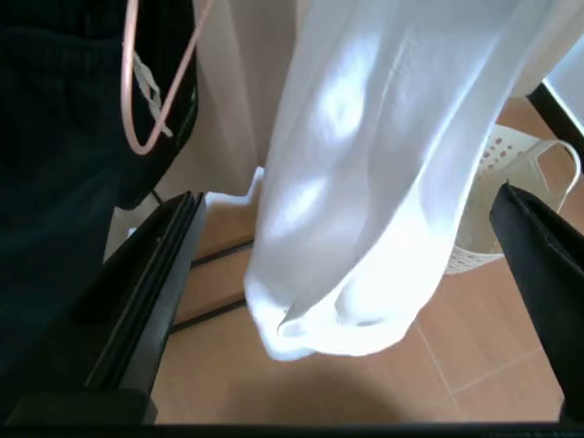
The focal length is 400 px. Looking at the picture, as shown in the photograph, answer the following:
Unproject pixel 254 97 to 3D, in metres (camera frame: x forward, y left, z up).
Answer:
(0.972, 0.088, 0.294)

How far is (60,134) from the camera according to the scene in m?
0.349

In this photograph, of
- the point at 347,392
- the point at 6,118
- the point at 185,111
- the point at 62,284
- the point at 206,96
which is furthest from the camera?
the point at 347,392

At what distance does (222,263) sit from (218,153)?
0.355 meters

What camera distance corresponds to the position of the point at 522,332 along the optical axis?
114.5 centimetres

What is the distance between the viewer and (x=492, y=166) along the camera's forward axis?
115.6cm

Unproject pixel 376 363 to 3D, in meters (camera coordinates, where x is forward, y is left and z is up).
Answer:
(1.093, -0.237, -0.402)

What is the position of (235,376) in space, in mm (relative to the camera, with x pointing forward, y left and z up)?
(1084, 151, -426)

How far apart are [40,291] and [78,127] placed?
0.746 ft

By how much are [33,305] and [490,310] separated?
3.801 feet

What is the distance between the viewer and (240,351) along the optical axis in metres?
1.113

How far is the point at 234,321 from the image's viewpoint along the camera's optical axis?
1.148 metres

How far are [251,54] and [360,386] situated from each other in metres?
0.874

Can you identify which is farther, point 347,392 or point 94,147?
point 347,392

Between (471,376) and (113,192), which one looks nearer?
(113,192)

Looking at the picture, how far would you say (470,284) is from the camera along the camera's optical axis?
1209 mm

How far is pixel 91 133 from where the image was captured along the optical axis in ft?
1.236

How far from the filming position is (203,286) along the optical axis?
1.190 metres

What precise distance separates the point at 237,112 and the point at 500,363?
1.000 m

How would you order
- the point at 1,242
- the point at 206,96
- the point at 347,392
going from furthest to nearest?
the point at 347,392, the point at 206,96, the point at 1,242

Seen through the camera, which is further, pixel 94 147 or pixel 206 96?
pixel 206 96

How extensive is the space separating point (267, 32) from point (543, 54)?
0.976 meters

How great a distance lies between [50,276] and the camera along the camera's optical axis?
48.2 cm
